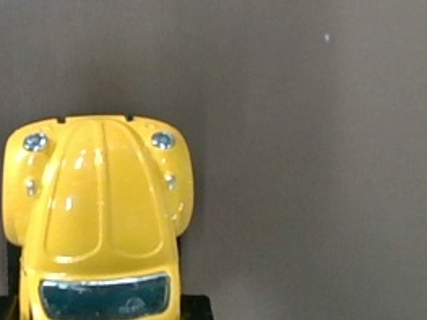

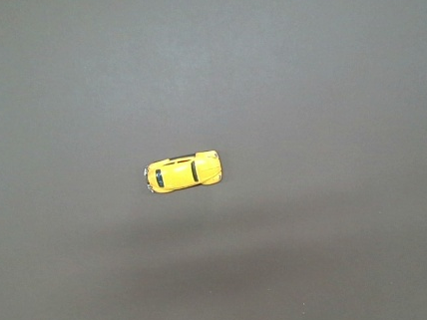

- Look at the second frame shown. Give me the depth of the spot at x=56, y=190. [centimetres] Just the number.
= 56.7
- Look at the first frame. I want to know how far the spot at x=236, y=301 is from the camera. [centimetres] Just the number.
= 18.7
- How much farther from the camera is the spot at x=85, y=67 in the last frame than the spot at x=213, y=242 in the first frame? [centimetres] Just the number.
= 37.0
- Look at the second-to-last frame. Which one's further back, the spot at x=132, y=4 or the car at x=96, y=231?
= spot at x=132, y=4
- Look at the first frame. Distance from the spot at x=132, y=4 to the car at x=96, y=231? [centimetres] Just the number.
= 6.3
